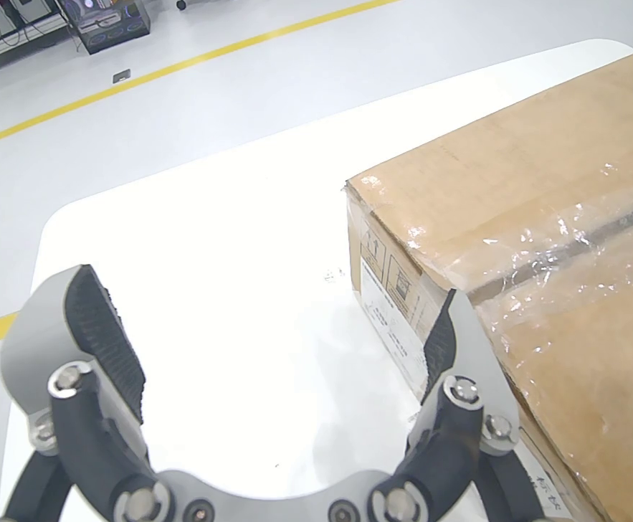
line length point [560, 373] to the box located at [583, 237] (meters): 0.081
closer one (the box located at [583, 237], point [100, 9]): box located at [583, 237]
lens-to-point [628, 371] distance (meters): 0.164
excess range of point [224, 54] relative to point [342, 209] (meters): 1.498
